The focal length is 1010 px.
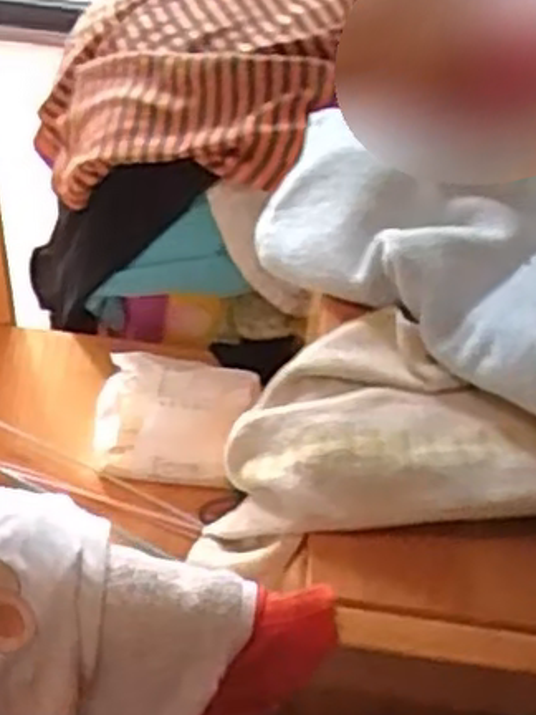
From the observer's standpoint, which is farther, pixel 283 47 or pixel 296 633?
pixel 283 47

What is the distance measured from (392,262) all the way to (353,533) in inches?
6.72

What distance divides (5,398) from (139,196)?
0.247 metres

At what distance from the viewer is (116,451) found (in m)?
0.844

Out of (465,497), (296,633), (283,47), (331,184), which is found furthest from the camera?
(283,47)

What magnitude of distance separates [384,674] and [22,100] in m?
1.408

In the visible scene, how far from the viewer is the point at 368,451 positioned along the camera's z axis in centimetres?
56.1

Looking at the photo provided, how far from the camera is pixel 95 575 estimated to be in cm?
46.8

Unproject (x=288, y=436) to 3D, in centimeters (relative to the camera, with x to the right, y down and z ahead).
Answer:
(1.1, 4.5, 58.0)

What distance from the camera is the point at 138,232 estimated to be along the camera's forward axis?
0.921 meters

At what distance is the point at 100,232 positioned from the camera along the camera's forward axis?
93.6 centimetres

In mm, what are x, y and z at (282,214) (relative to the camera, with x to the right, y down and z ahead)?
(9, -96, 698)

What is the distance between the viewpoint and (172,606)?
470 mm

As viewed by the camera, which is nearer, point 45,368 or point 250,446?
point 250,446

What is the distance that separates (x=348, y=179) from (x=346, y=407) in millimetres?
178

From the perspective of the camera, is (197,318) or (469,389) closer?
(469,389)

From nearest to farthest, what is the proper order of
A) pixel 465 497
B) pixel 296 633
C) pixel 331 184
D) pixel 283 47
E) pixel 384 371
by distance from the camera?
1. pixel 296 633
2. pixel 465 497
3. pixel 384 371
4. pixel 331 184
5. pixel 283 47

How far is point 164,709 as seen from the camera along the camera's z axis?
1.634 ft

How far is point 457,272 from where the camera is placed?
60.9 centimetres

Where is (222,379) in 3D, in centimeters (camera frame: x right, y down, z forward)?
(-4.0, 2.0, 87.7)

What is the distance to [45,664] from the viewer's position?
0.472 meters

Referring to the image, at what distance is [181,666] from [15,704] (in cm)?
8.5

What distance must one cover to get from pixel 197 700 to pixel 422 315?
0.256 meters
